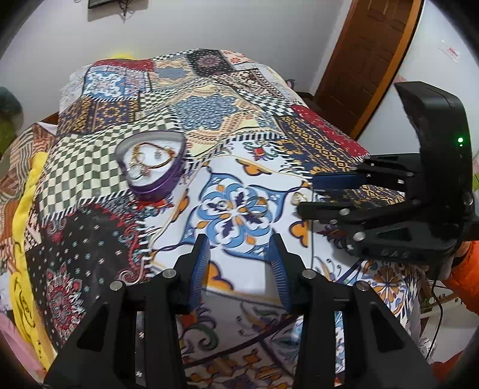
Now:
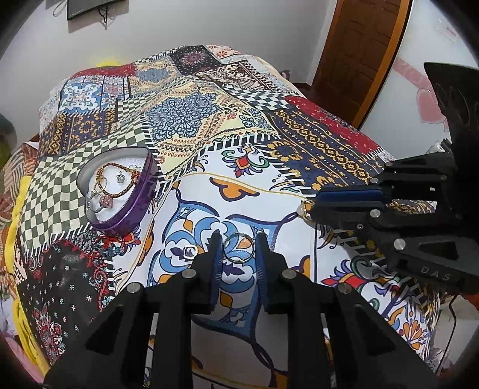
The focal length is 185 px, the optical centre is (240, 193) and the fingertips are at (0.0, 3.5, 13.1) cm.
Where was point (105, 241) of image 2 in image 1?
[138, 205]
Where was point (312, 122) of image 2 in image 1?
[312, 128]
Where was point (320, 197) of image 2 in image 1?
[315, 179]
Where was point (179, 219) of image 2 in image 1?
[213, 184]
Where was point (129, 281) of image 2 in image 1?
[163, 233]
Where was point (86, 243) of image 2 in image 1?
[118, 206]
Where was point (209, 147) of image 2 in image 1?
[233, 138]
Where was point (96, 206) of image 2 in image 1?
[134, 174]
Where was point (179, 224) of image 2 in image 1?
[213, 188]
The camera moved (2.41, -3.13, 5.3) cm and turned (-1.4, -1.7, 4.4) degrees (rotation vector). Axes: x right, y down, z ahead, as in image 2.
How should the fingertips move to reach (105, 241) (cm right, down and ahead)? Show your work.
In image 1: (138, 205)
Lens distortion: too large to triangulate
Estimated depth ≈ 15.1 cm
Right of the camera ≈ -14.2 cm
Down from the camera ≈ 5.1 cm
From the fingertips = (right, down, depth) - fingertips = (-14.2, 5.1, 15.1) - (0.0, 3.5, 13.1) = (-14.2, 1.6, 2.0) cm
Is that point where the fingertips would close? no
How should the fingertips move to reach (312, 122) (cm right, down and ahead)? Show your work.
In image 1: (312, 128)
Lens distortion: too large to triangulate
Estimated depth ≈ 28.0 cm
Right of the camera ≈ 12.4 cm
Down from the camera ≈ -12.1 cm
From the fingertips = (right, down, depth) - fingertips = (12.4, -12.1, 28.0) - (0.0, 3.5, 13.1) = (12.4, -15.6, 14.9) cm
Is that point where the fingertips would close? no
